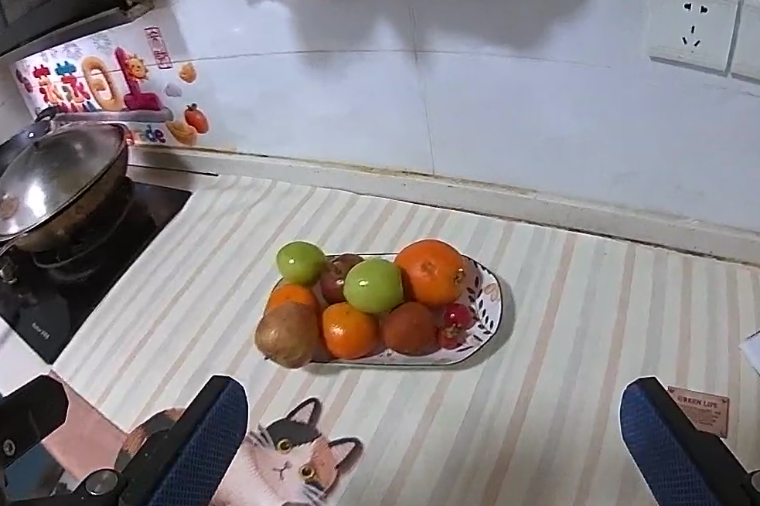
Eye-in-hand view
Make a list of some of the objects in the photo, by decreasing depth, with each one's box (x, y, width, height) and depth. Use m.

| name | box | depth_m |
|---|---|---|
| green fruit | [276, 241, 49, 45] | 0.541 |
| white patterned plate | [325, 256, 178, 112] | 0.540 |
| brown round fruit | [319, 254, 44, 50] | 0.529 |
| orange fruit | [265, 281, 55, 33] | 0.519 |
| small red fruit | [438, 303, 37, 47] | 0.511 |
| orange fruit | [395, 239, 73, 67] | 0.493 |
| orange fruit | [321, 303, 59, 57] | 0.476 |
| brown round fruit | [382, 302, 56, 55] | 0.475 |
| green fruit | [343, 259, 61, 55] | 0.472 |
| brown round fruit | [254, 302, 66, 67] | 0.440 |

